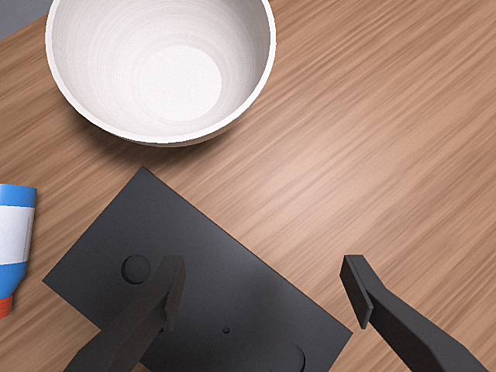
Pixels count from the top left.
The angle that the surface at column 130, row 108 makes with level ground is 48 deg.
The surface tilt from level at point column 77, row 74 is 71 deg.
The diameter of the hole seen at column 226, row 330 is 0.2 inches.
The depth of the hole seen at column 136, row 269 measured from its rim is 0.3 inches.
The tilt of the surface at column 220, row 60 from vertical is 48 deg.
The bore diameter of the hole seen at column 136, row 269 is 0.9 inches.
